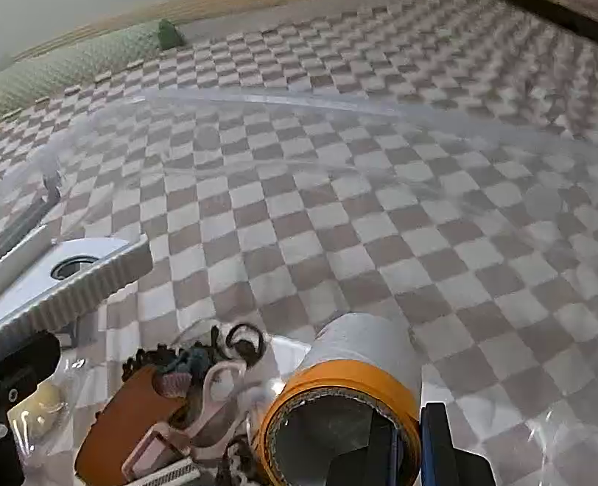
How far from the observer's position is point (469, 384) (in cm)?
31.3

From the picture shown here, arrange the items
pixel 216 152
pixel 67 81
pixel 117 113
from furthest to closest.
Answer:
pixel 67 81, pixel 216 152, pixel 117 113

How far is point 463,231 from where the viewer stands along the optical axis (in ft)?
1.443

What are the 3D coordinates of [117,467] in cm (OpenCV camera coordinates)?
(-13.5, 14.7, 27.3)

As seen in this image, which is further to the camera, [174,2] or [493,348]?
[174,2]

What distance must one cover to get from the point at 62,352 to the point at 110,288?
0.908 feet

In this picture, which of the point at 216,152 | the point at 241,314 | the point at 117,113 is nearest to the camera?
the point at 117,113

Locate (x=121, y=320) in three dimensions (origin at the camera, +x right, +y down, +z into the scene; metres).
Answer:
(-0.177, 0.070, 0.420)

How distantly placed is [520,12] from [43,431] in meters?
1.267

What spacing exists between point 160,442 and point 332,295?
19.5 cm

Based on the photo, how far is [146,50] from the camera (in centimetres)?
98.6

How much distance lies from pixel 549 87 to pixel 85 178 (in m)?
0.762

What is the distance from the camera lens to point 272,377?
330mm

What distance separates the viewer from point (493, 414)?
0.291 m

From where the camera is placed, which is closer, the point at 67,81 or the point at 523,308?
the point at 523,308

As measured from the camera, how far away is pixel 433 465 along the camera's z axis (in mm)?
83

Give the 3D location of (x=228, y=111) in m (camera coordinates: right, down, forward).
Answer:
(-0.046, -0.081, 0.272)

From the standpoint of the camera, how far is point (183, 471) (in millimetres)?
274

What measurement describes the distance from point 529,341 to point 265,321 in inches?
8.84

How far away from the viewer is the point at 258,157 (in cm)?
58.9

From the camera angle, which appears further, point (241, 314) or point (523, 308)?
point (241, 314)

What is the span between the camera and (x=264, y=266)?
0.441 metres

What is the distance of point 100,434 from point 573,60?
0.968 metres
